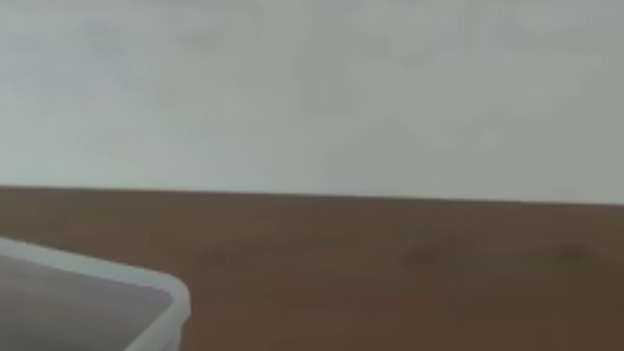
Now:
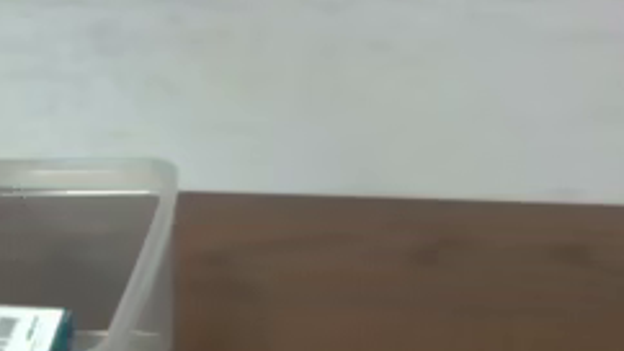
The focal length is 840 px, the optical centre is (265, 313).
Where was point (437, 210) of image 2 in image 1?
[437, 211]
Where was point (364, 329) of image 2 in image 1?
[365, 329]
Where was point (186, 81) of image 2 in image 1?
[188, 82]
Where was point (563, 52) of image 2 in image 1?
[563, 54]
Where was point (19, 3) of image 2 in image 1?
[20, 5]
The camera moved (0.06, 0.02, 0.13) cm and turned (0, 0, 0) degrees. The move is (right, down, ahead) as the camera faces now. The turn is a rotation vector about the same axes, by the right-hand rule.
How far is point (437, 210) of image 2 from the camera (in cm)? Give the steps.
In image 1: (437, 211)
Lens distortion: small
Without the rotation = (437, 211) rotated by (0, 0, 0) degrees = (437, 211)
Shift in y = 211 − 210 = 1 px, too small to triangulate
Depth ≈ 59.5 cm
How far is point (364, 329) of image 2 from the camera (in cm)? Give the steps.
In image 1: (365, 329)
Lens distortion: small
Without the rotation = (365, 329) rotated by (0, 0, 0) degrees = (365, 329)
Shift in x = 365 − 364 = 1 px, too small to triangulate
Depth ≈ 46.1 cm
